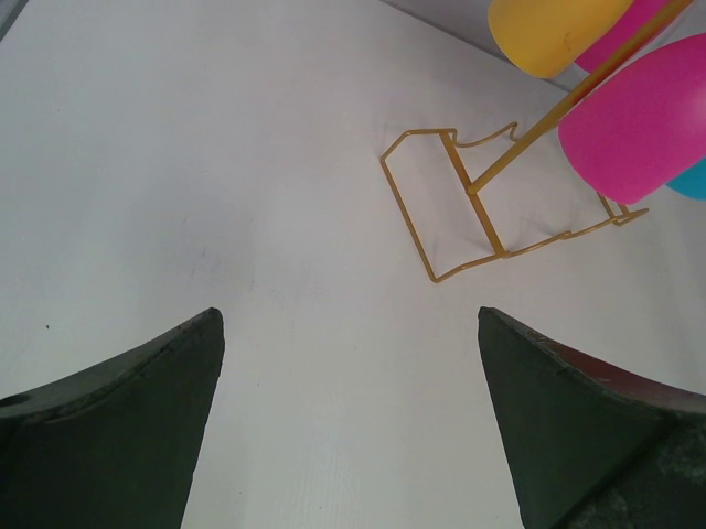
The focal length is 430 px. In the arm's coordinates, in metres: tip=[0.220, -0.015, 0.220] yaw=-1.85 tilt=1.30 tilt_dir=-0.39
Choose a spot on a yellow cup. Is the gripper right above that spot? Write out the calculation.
Yellow cup: pixel (541, 33)
Spot straight below the gripper: (250, 390)
Error right in the image ≈ 0.154 m
Error up in the image ≈ 0.233 m
Image right, in the arm's axes = (cos(yaw), sin(yaw)) = (cos(-1.85), sin(-1.85)) = (-0.276, -0.961)
Image up, in the arm's axes = (-sin(yaw), cos(yaw)) = (0.961, -0.276)
Move = error right × image right + error up × image up = 0.154 × (-0.276, -0.961) + 0.233 × (0.961, -0.276) = (0.181, -0.212) m
New position = tip + move = (0.220, -0.015) + (0.181, -0.212) = (0.401, -0.227) m
Length of the move = √(0.181² + (-0.212)²) = 0.279 m
Lined up (within 0.02 m)? 0.279 ≥ 0.02, so no
